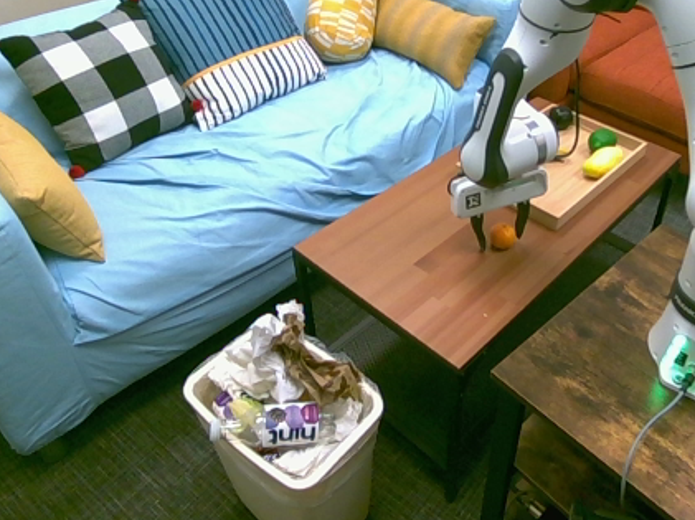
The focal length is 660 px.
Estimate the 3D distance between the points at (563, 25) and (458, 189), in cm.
41.0
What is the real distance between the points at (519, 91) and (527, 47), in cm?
6.7
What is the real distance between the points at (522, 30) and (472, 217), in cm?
42.9
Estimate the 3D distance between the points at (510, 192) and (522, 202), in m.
0.046
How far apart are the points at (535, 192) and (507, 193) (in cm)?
6.3
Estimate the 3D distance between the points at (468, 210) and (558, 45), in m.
0.415
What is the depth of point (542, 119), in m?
1.130
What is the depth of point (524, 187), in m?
1.288
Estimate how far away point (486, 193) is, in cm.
126.6
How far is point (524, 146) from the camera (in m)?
1.092
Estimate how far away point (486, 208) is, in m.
1.279
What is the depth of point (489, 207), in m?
1.280
